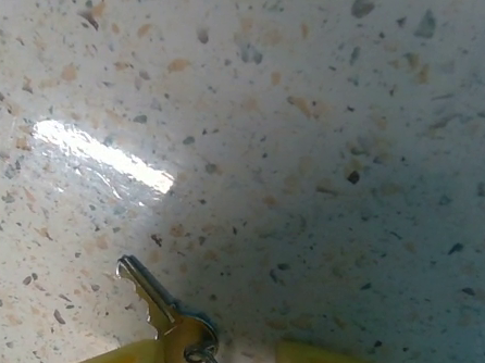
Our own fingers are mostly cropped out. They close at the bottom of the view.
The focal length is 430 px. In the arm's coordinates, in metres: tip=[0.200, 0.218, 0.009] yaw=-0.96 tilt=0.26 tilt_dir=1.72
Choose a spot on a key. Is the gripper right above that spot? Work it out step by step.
Key: at (184, 333)
Going straight down, the gripper lands at: (220, 358)
Gap right in the picture ~ -0.008 m
Gap up in the picture ~ 0.006 m
Picture right, in the arm's axes = (cos(yaw), sin(yaw)) = (cos(-0.96), sin(-0.96)) = (0.574, -0.819)
Picture up, in the arm's axes = (-sin(yaw), cos(yaw)) = (0.819, 0.574)
Move = gap right * picture right + gap up * picture up = -0.008 * (0.574, -0.819) + 0.006 * (0.819, 0.574) = (0.000, 0.010) m
Goal = tip + move = (0.200, 0.218) + (0.000, 0.010) = (0.200, 0.228) m
Distance to move = sqrt(0.000**2 + 0.010**2) = 0.010 m
Lined up (within 0.02 m)? 0.010 < 0.02, so yes
